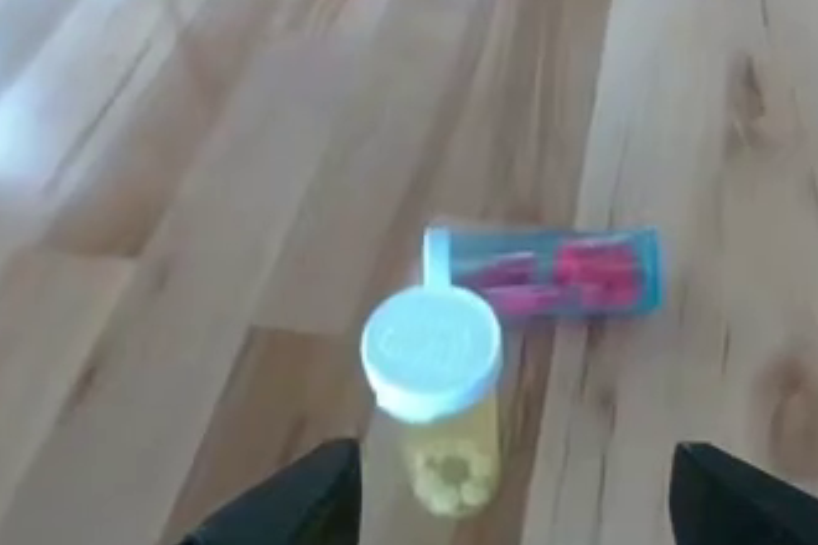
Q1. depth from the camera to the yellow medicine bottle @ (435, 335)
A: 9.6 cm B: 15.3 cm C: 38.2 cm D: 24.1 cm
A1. B

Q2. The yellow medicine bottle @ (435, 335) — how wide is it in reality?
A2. 2.3 cm

